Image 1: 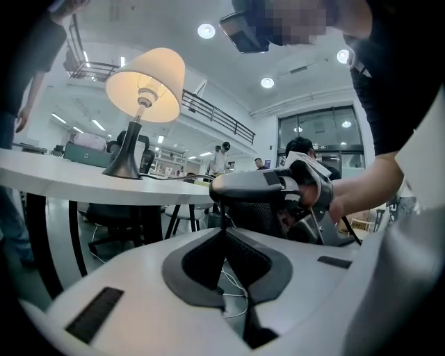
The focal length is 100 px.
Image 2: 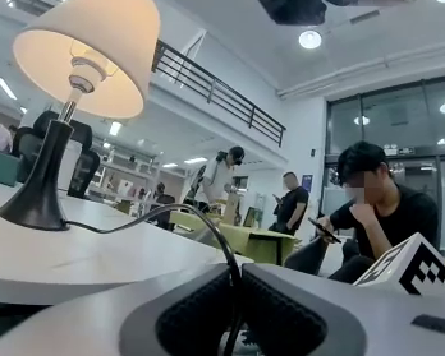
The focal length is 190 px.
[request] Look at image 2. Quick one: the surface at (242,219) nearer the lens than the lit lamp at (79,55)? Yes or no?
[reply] No
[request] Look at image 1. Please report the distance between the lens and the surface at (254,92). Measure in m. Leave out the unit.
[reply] 3.85
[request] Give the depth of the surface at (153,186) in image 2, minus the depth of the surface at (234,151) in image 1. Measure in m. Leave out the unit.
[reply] -1.66
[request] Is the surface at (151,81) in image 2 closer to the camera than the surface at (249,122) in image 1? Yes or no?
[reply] Yes
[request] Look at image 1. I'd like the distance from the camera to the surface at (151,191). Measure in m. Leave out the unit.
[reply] 0.11
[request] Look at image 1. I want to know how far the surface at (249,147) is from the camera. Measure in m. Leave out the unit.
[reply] 4.68
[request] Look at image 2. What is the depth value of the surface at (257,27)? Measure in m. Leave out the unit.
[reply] 3.77
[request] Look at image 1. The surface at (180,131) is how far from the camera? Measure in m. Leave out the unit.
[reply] 3.38
